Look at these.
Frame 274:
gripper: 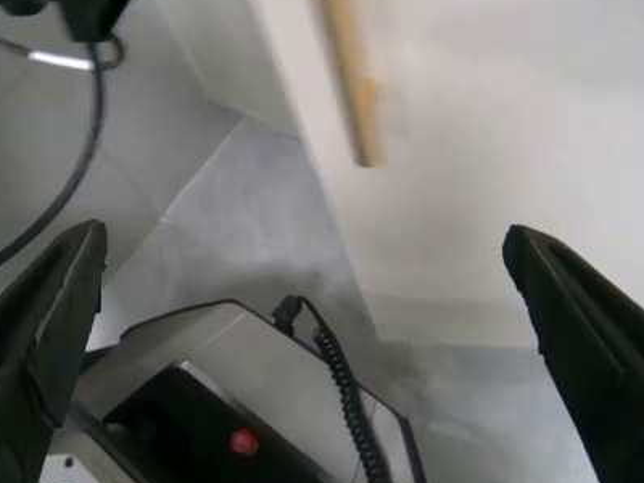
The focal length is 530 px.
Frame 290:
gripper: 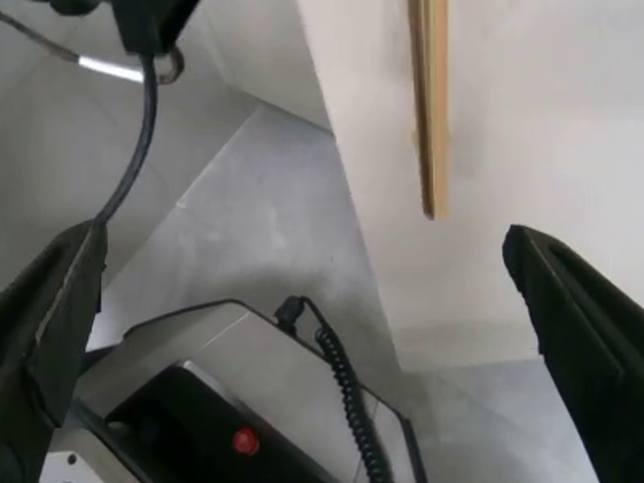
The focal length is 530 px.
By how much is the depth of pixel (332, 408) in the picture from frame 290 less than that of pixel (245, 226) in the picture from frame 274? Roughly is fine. 34 cm
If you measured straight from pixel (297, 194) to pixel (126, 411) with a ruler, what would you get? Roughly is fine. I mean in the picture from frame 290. 48 cm
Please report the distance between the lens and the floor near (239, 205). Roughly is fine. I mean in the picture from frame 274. 95 cm
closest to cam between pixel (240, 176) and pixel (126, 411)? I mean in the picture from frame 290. pixel (126, 411)
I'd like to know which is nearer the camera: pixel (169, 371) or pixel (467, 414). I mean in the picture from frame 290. pixel (169, 371)
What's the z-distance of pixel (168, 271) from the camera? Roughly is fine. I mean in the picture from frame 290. 93 cm
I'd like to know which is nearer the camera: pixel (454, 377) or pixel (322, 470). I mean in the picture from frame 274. pixel (322, 470)
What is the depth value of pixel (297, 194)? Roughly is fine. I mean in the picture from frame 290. 94 cm
